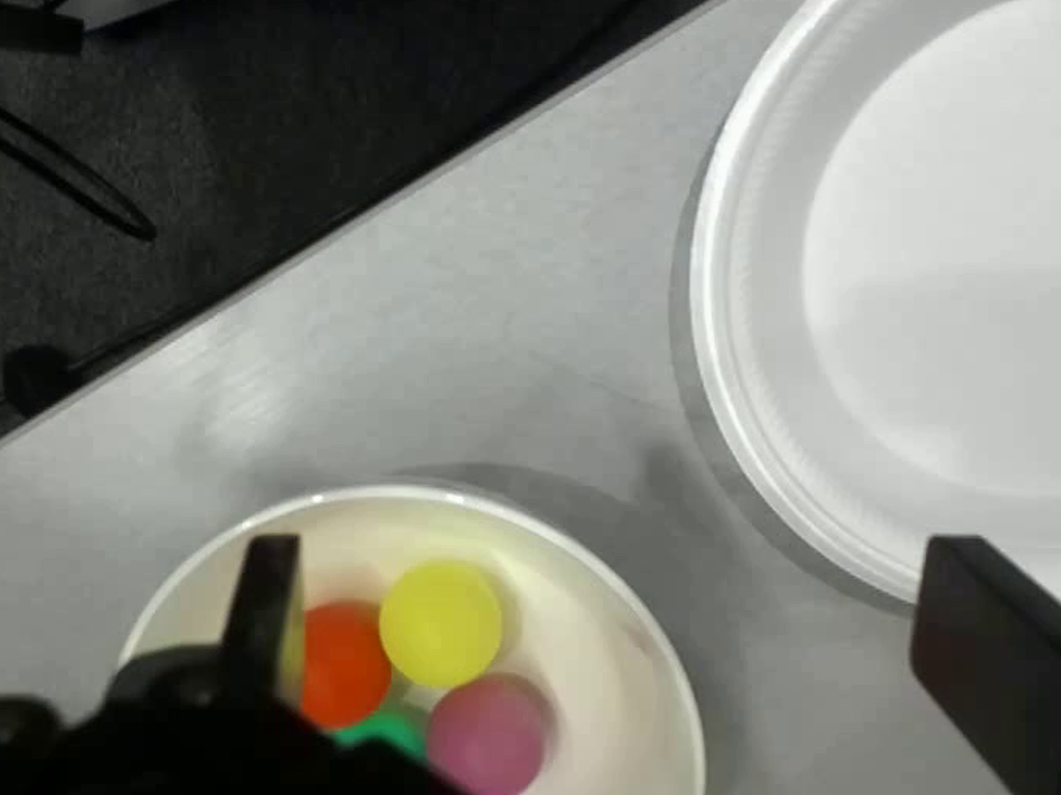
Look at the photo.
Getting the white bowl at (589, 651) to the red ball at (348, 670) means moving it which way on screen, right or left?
left
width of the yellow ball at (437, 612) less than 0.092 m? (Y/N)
Y
